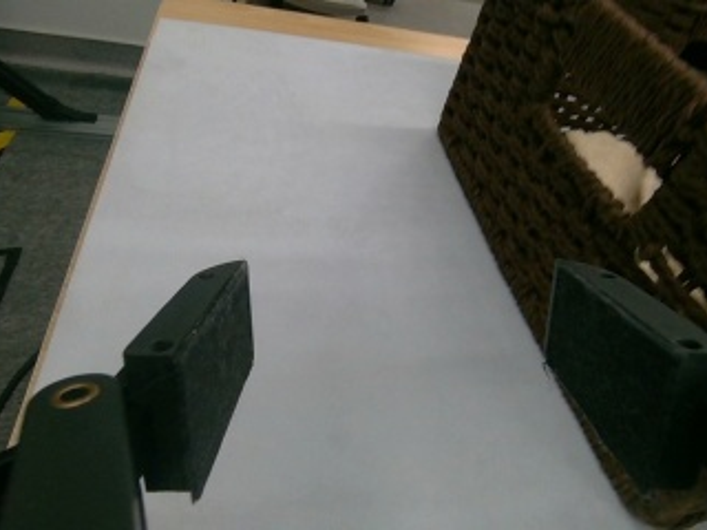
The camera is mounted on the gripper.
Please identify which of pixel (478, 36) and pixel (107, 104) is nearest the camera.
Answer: Pixel (478, 36)
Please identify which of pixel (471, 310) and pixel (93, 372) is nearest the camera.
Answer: Pixel (93, 372)
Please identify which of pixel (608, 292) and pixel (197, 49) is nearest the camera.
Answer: Pixel (608, 292)
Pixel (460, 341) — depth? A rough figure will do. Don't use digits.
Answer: Twenty-two centimetres
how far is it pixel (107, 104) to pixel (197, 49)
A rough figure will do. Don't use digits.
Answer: One hundred thirteen centimetres
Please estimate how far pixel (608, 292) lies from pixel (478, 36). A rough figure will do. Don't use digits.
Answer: Twenty-four centimetres
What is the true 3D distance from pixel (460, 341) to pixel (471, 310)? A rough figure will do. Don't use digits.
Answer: Two centimetres
